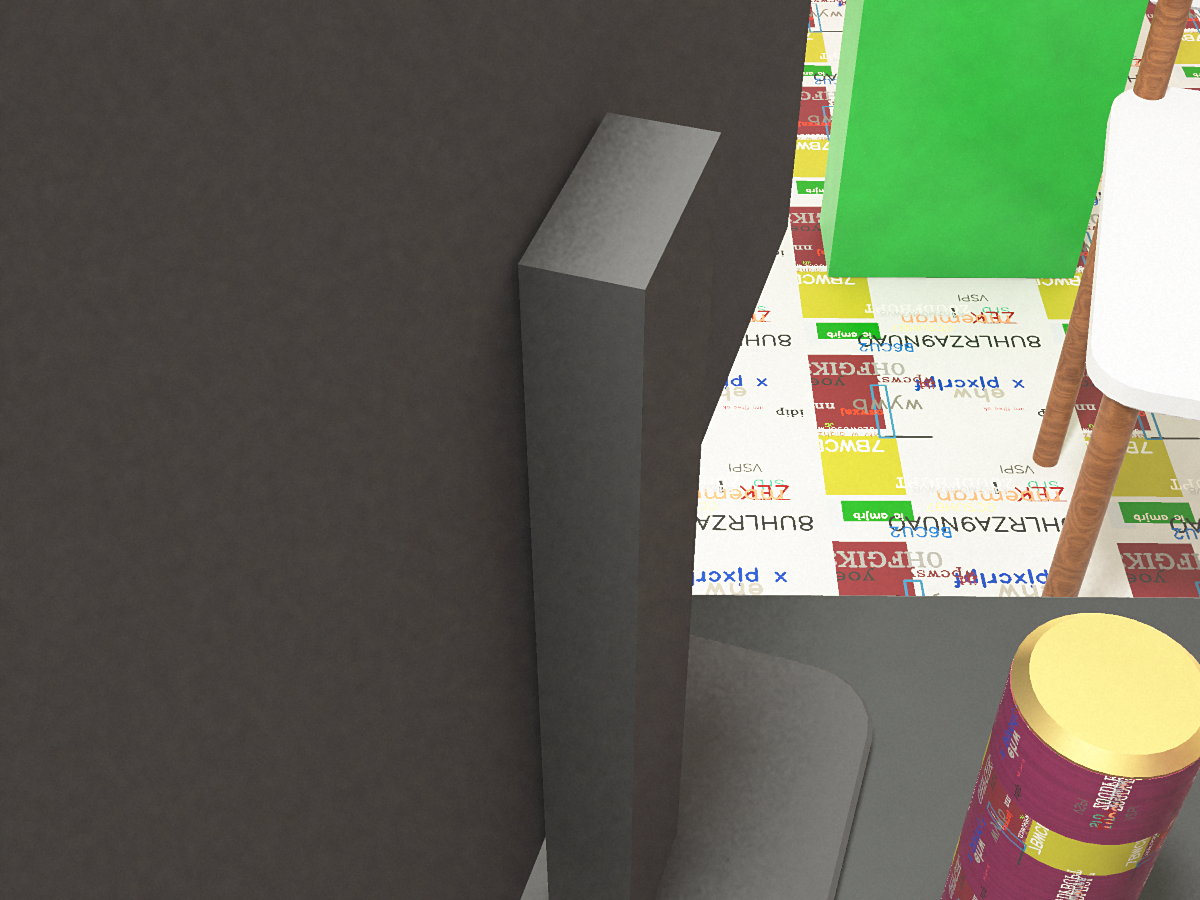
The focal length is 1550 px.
measured depth of point (632, 7): 13 inches
measured depth of point (790, 578): 62 inches
measured depth of point (443, 156): 10 inches
measured depth of point (690, 718): 21 inches
measured depth of point (778, 889): 20 inches
